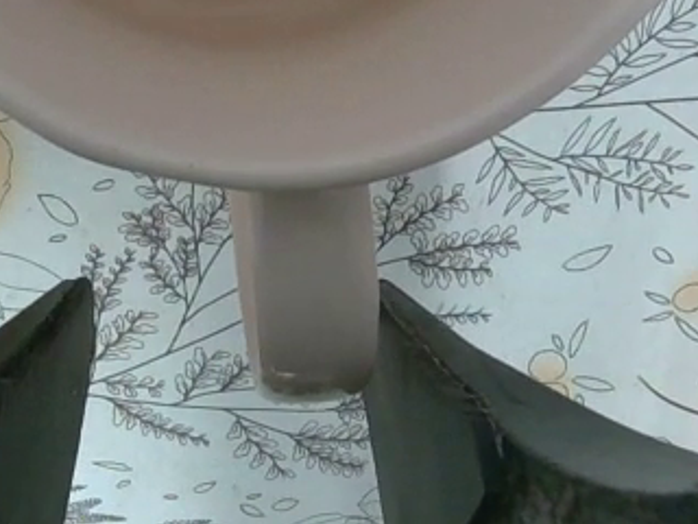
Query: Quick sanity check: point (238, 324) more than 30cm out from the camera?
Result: no
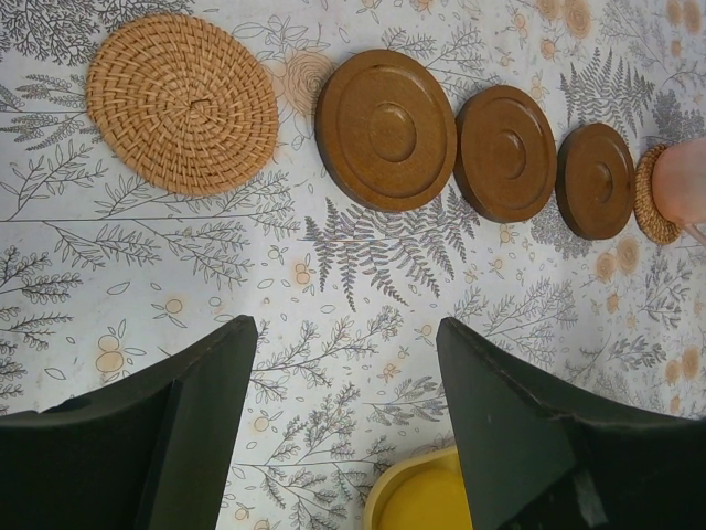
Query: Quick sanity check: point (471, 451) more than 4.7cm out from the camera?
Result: yes
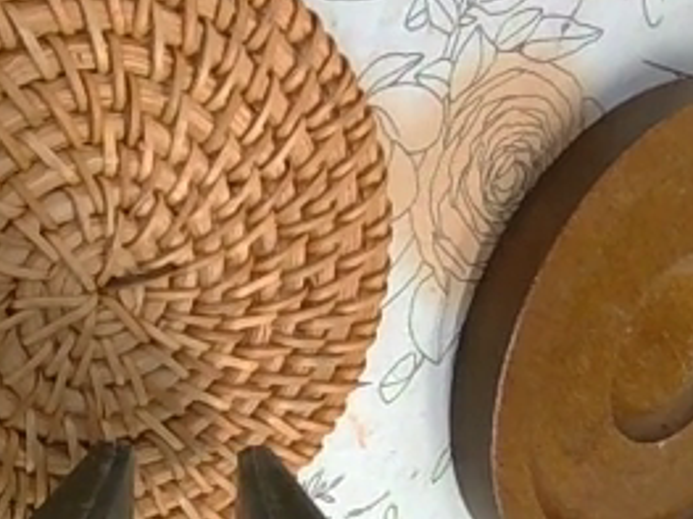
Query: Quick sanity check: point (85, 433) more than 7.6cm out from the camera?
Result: yes
